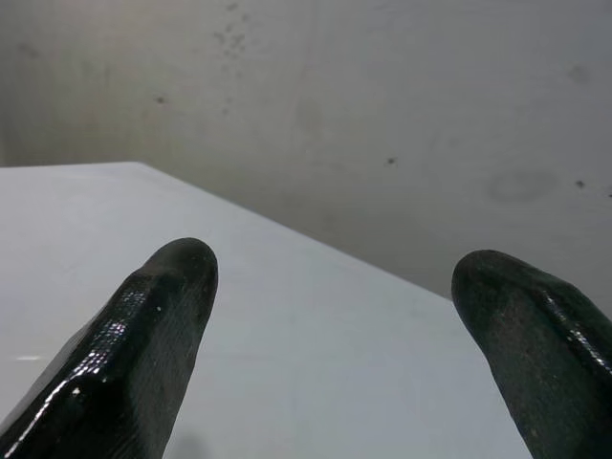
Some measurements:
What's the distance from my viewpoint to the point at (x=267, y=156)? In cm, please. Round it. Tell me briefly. 74 cm or so.
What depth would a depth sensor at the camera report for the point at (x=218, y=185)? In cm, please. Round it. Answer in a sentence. It's roughly 80 cm from the lens.
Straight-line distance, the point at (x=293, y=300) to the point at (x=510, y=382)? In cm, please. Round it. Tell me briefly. 31 cm
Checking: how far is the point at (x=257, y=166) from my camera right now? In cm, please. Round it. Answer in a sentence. That's 76 cm.
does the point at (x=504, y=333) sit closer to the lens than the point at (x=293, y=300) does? Yes.
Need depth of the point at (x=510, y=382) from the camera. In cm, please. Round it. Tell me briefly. Roughly 8 cm.
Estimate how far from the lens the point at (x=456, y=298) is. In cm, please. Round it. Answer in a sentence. The depth is 10 cm.
